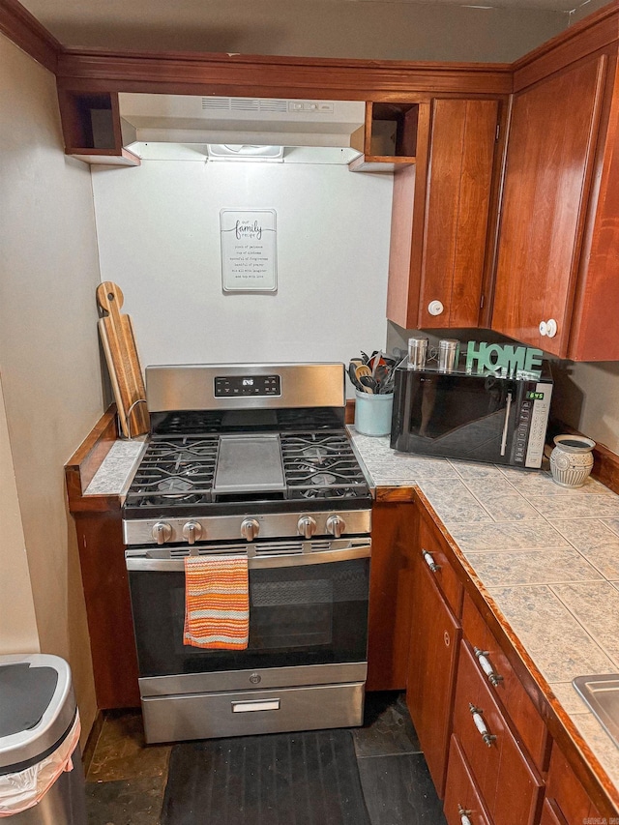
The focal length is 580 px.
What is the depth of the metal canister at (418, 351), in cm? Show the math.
Opposite edges: (418, 337), (416, 369)
Physical size ≈ 10.2 cm
Size in the image = √((418 − 416)² + (369 − 337)²) = 32 px
Distance = focal length × physical size / size in the image = 580 × 10.2 / 32 = 184.9 cm
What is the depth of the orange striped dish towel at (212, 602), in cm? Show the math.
Opposite edges: (216, 555), (216, 650)
Physical size ≈ 27.2 cm
Size in the image = 650 − 555 = 95 px
Distance = focal length × physical size / size in the image = 580 × 27.2 / 95 = 166.1 cm
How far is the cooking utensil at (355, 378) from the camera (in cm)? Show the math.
Opposite edges: (359, 359), (358, 391)
Physical size ≈ 12.0 cm
Size in the image = √((359 − 358)² + (391 − 359)²) = 32 px
Distance = focal length × physical size / size in the image = 580 × 12.0 / 32 = 217.5 cm
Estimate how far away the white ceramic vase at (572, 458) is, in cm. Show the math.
Opposite edges: (572, 434), (572, 488)
Physical size ≈ 15.5 cm
Size in the image = 488 − 434 = 54 px
Distance = focal length × physical size / size in the image = 580 × 15.5 / 54 = 166.5 cm
